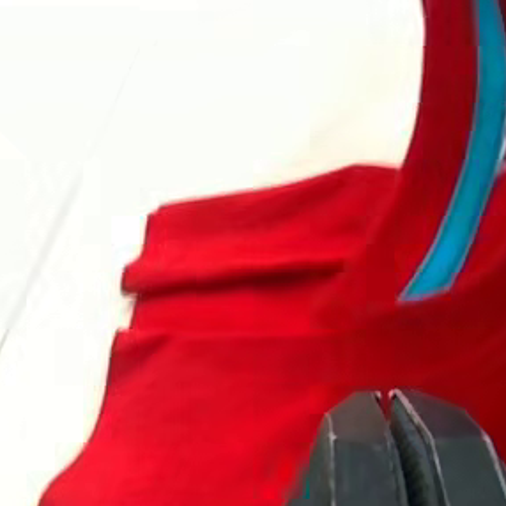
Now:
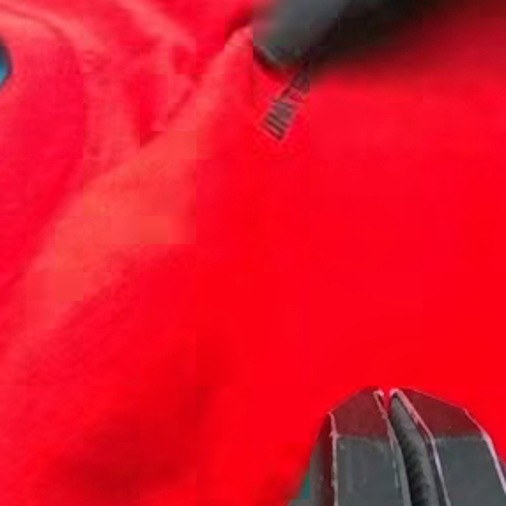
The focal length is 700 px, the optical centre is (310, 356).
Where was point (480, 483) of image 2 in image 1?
on the gripper
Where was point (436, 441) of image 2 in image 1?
on the gripper
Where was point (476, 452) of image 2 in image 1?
on the gripper
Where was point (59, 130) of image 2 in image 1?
out of view
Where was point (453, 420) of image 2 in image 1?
on the gripper
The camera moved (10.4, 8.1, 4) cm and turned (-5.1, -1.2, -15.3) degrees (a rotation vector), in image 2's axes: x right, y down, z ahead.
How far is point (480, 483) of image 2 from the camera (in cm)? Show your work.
Same point in image 1: it moves with the camera, so can't triangulate
Depth ≈ 6.9 cm
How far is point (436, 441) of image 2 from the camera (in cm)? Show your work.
Same point in image 1: it moves with the camera, so can't triangulate
Depth ≈ 7.3 cm
